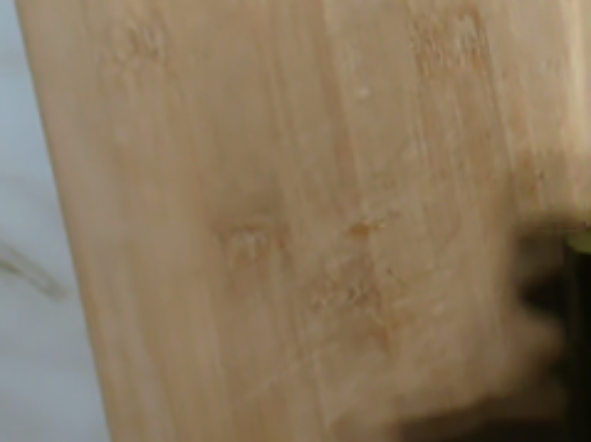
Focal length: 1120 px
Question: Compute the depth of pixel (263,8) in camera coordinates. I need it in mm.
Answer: 290 mm

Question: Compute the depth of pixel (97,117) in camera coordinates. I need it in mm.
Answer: 301 mm

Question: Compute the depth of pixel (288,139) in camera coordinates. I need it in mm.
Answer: 294 mm

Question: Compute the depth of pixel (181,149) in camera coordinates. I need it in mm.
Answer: 299 mm

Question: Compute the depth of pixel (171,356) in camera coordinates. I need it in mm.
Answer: 306 mm

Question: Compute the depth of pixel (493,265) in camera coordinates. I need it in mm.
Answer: 289 mm

